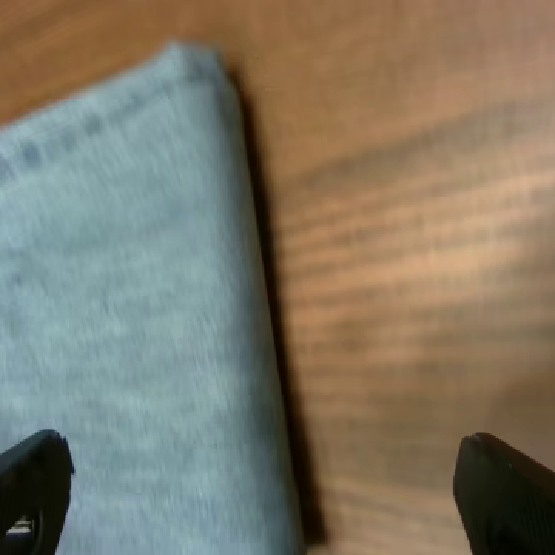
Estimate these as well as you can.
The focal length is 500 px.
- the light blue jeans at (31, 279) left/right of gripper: left
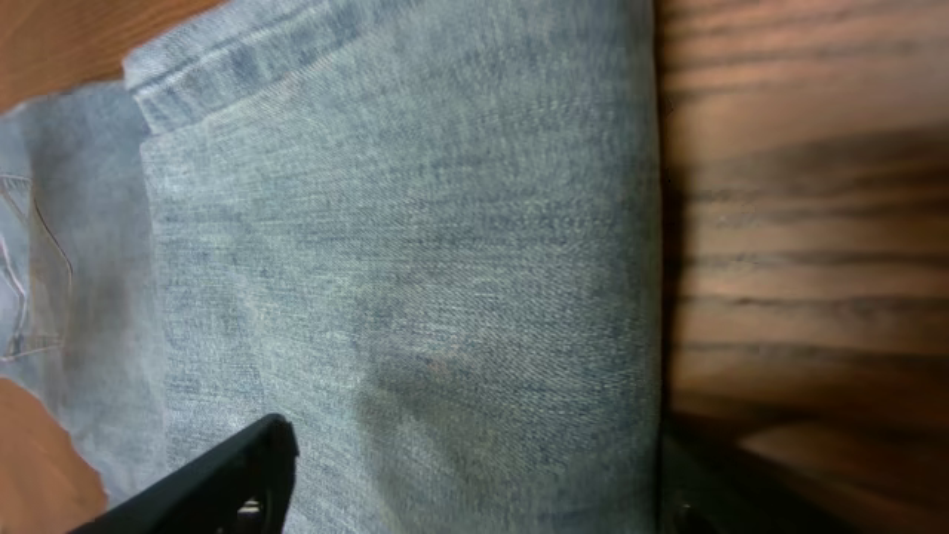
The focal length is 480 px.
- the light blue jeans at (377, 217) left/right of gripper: left
